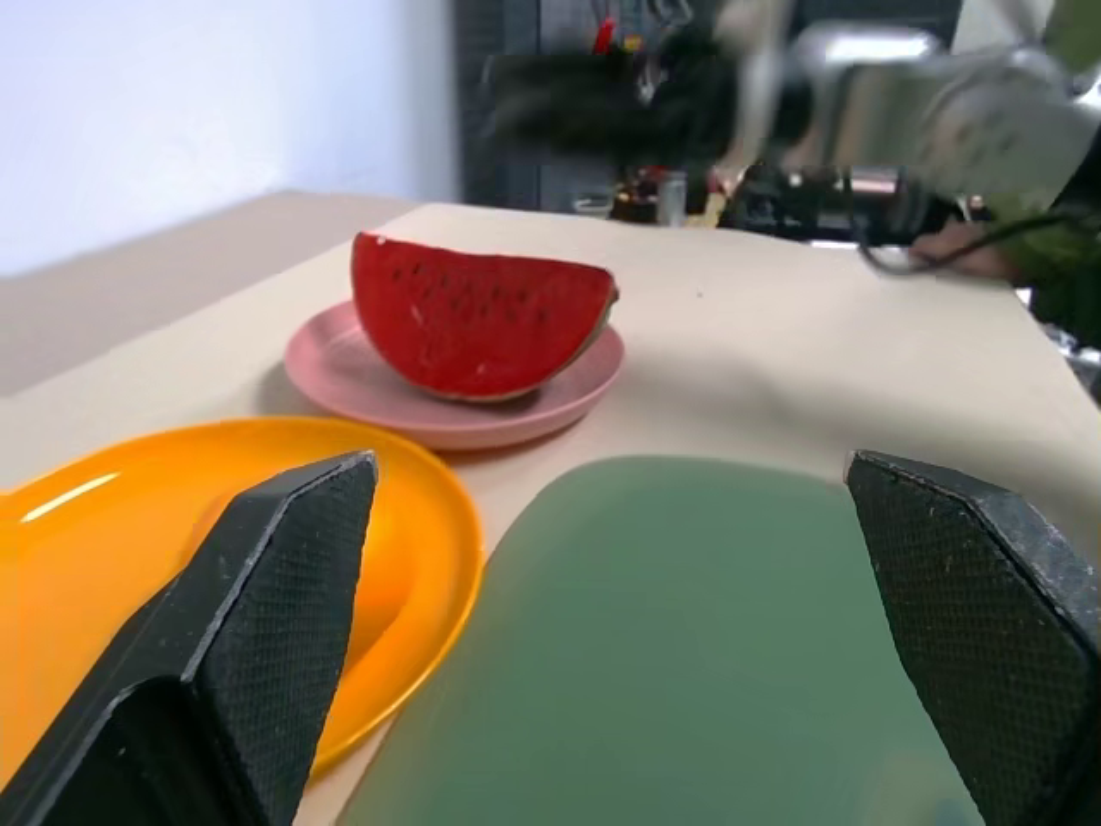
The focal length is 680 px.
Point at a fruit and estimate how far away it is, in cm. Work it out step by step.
Location: (475, 327)
Endpoints: (356, 308), (593, 342)
Size in pixels = sqrt((593 - 356)**2 + (342 - 308)**2) = 239 px
True size ~ 13.6 cm
Distance from the camera = focal length * true size / size in pixels = 680 * 13.6 / 239 = 38.7 cm
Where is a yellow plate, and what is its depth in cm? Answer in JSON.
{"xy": [105, 529], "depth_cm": 27.0}
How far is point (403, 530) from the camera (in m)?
0.28
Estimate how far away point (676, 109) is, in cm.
28.3
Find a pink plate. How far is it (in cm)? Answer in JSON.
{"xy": [334, 365], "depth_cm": 39.6}
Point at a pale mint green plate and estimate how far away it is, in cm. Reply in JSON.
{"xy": [637, 680], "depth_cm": 21.7}
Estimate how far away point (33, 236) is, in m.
0.56
